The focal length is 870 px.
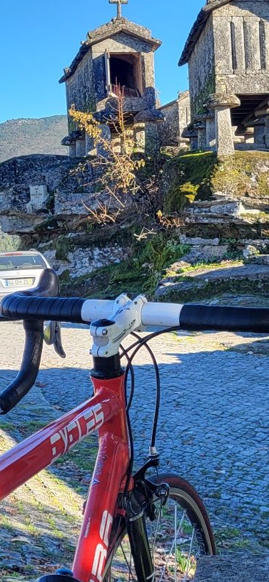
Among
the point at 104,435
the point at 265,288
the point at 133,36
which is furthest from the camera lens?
the point at 133,36

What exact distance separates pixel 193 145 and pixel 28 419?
22.1 metres

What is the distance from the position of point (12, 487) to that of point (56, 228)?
30975mm

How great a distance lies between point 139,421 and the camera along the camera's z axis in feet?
31.2

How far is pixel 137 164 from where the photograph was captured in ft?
96.5

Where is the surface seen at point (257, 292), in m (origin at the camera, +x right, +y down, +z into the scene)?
(2.70, 0.04, 19.10)

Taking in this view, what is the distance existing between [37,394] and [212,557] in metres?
8.91

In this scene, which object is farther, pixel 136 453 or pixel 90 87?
pixel 90 87

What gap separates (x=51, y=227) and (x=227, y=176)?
9929mm

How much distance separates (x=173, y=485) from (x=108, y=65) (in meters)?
35.1

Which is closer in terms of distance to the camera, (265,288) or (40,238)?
(265,288)

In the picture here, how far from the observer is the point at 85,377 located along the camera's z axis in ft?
42.0

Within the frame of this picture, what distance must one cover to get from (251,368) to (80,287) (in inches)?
574

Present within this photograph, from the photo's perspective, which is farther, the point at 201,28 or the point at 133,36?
the point at 133,36

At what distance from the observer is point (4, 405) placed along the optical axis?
2.41 metres

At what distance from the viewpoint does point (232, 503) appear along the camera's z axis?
685 centimetres

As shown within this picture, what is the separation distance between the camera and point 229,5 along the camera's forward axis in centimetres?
2832

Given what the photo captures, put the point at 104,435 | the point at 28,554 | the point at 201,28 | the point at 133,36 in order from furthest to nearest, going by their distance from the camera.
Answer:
the point at 133,36
the point at 201,28
the point at 28,554
the point at 104,435

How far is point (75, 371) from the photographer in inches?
533

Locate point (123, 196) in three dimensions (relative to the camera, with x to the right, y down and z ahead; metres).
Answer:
(-0.33, -3.05, 29.11)

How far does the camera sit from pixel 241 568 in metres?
3.06

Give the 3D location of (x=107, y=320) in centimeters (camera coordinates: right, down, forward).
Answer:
(-7, 8, 224)

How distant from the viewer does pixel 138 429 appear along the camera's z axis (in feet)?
30.2
